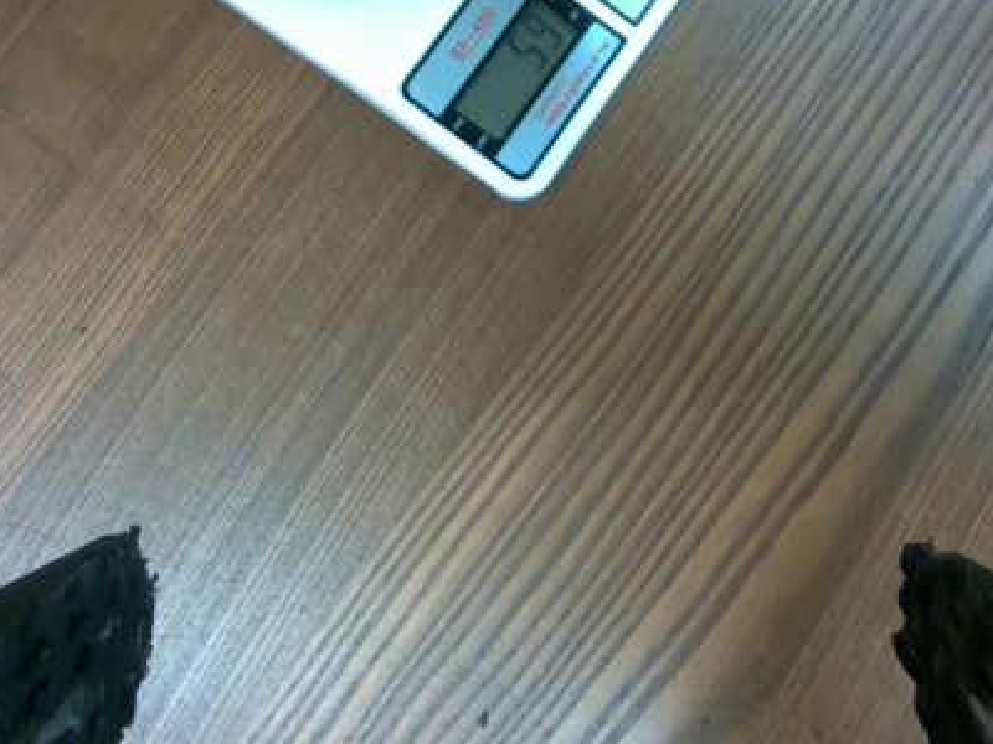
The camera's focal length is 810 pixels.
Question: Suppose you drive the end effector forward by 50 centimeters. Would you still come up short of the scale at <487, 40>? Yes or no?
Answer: no

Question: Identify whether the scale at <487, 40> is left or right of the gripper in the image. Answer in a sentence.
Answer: The scale at <487, 40> is positioned to the gripper's left.

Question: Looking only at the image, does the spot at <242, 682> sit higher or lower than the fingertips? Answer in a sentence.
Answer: The spot at <242, 682> is lower in the image.

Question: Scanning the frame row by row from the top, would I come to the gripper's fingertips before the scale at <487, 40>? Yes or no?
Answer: No.

